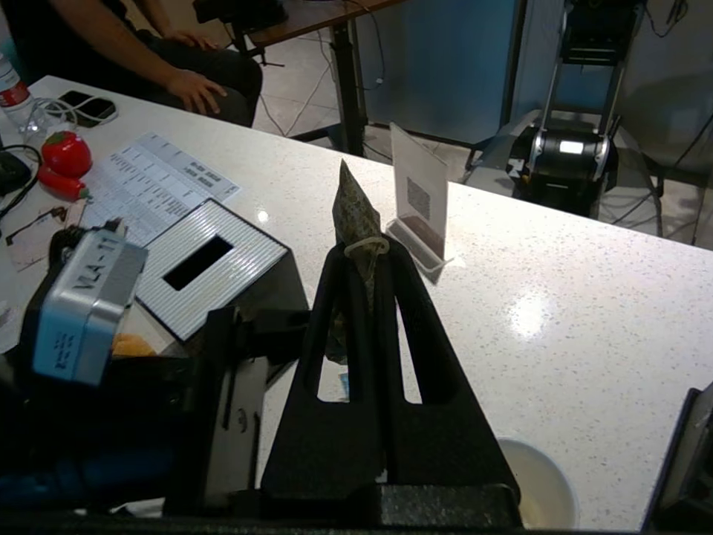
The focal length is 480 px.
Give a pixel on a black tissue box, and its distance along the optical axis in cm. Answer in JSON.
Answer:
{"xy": [207, 261], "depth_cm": 46.6}

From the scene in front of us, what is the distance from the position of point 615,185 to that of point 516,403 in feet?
4.125

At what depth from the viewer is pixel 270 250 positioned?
457mm

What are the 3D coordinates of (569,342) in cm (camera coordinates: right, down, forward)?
(22.8, 8.1, 52.6)

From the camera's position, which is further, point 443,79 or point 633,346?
point 443,79

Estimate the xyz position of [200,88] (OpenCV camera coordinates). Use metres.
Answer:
(-0.399, -0.457, 1.202)

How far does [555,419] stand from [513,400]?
0.041 meters

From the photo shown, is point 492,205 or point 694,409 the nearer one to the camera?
point 694,409

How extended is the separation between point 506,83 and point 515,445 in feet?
5.384

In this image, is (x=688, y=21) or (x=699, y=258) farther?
(x=688, y=21)

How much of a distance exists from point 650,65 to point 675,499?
1521 millimetres

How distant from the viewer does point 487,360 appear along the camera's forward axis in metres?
0.523

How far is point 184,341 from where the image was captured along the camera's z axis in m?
0.401

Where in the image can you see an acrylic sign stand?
(419,196)

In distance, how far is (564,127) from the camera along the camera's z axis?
1376 mm

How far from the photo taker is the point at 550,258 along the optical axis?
0.603 metres

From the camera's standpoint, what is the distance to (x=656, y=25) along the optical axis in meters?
1.269

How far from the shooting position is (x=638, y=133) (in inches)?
66.23

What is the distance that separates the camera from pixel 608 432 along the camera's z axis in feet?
1.525

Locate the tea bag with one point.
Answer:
[356,212]
